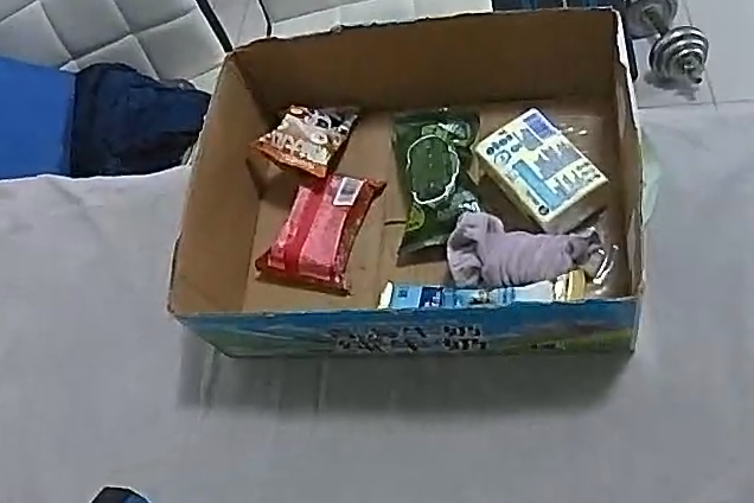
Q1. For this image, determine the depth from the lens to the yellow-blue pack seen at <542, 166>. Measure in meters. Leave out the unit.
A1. 0.543

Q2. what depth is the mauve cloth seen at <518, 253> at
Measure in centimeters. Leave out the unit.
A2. 52.3

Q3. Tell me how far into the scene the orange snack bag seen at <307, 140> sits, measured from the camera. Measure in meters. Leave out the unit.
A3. 0.594

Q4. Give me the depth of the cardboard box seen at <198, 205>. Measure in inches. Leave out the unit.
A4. 21.2

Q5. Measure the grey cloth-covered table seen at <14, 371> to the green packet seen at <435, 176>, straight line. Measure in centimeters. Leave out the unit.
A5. 43.3

